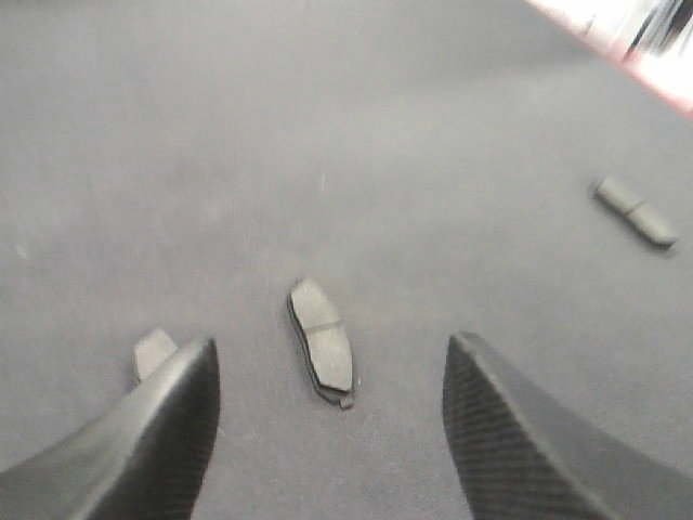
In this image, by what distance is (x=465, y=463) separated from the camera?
10.9 cm

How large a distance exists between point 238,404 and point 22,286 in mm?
195

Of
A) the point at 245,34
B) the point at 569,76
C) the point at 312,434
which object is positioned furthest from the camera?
the point at 569,76

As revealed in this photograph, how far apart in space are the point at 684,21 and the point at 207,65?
127.2 cm

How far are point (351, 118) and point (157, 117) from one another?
222 mm

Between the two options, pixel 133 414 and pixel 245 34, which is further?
pixel 245 34

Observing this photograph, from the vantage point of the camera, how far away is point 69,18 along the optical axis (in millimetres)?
692

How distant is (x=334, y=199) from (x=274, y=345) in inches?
7.09

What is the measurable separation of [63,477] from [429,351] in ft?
1.28

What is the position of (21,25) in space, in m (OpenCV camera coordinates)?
(-0.382, -0.260, 0.664)

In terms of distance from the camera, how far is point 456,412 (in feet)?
0.38

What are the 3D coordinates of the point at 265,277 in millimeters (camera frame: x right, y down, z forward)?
(-57, 36, 461)

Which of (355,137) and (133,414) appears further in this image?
(355,137)

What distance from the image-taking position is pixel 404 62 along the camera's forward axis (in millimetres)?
761

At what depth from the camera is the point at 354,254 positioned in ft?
1.63

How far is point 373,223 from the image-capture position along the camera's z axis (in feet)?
1.73

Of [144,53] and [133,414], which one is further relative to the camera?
[144,53]

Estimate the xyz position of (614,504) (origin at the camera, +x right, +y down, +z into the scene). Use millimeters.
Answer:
(33, 32, 63)

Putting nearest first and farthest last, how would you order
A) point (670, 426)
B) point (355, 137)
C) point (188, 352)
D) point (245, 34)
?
point (188, 352) → point (670, 426) → point (355, 137) → point (245, 34)

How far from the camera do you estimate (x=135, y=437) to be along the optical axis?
3.21 inches

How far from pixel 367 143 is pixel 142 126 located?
248 mm

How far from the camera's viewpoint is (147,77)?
63.5 centimetres

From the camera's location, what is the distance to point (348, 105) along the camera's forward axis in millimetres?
666
